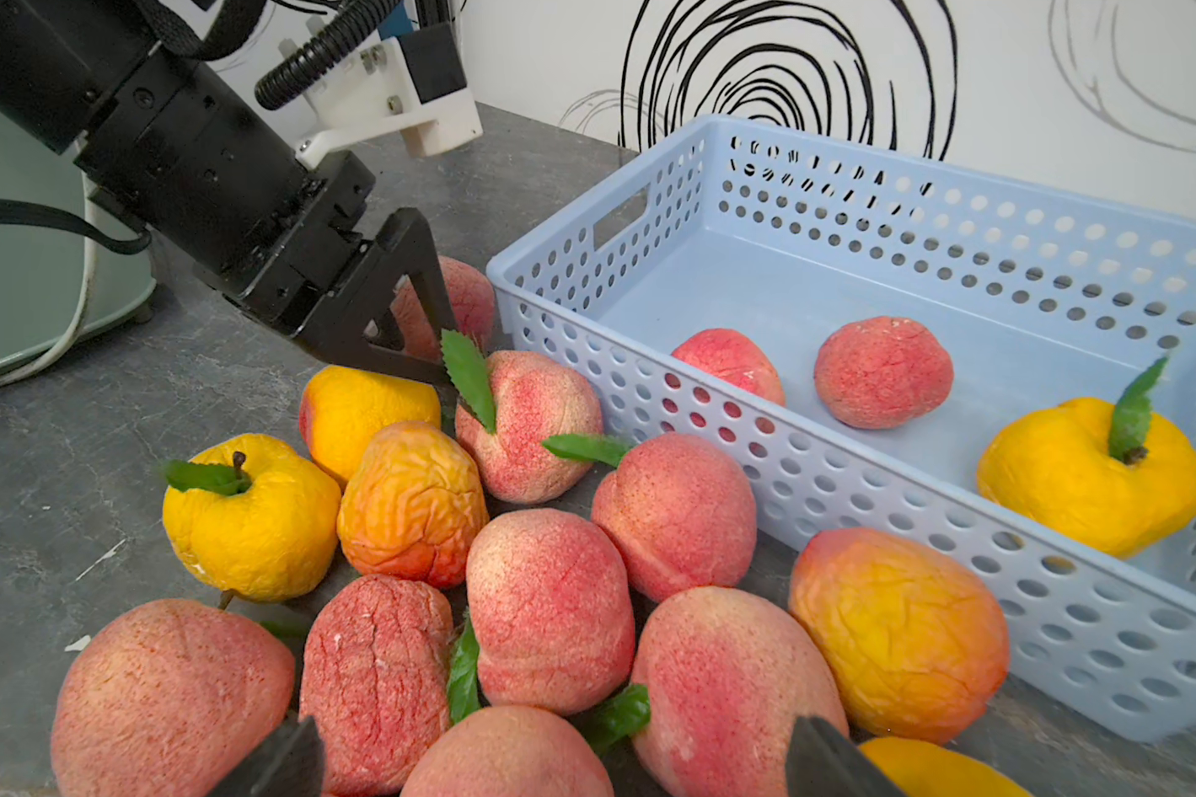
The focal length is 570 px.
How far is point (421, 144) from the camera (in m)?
0.254
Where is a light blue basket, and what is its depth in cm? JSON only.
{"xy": [792, 233], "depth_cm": 43.0}
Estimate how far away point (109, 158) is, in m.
0.187
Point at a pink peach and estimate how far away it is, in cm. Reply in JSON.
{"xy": [550, 602], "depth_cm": 19.3}
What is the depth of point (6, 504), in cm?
32.0
